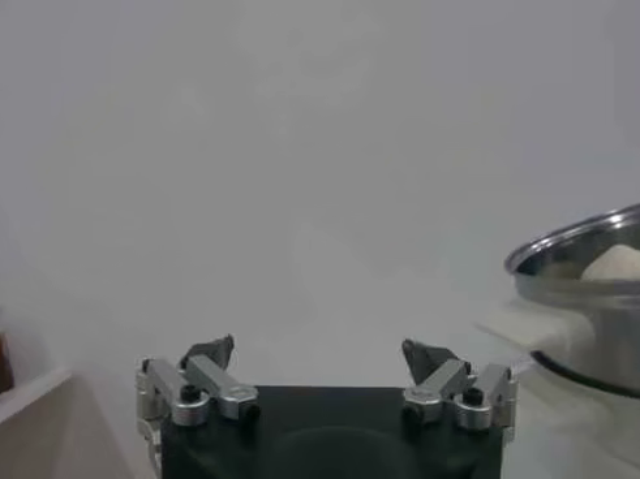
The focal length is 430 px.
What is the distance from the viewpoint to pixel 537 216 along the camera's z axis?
654mm

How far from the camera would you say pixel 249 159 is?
0.643m

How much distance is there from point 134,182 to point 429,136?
1.470ft

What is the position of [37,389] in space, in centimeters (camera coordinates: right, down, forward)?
(-40.8, 21.7, 59.4)

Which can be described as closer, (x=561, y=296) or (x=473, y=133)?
(x=561, y=296)

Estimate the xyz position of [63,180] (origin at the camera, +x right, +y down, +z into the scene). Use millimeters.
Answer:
(-393, -91, 638)

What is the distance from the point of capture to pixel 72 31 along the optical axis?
2.046 feet

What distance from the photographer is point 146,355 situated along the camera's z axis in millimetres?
659

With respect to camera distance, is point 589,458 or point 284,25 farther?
point 284,25

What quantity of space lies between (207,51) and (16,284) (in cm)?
46.5

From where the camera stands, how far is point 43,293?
2.126ft

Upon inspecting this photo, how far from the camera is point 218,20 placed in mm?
627

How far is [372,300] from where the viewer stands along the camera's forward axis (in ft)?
2.171

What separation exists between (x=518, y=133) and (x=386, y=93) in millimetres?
204

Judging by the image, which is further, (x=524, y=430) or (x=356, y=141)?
(x=356, y=141)

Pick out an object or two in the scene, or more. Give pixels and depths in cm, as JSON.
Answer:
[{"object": "steamer", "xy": [626, 339], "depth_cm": 25.9}]

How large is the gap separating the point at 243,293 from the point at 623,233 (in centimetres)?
48.1

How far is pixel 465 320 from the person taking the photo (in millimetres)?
667
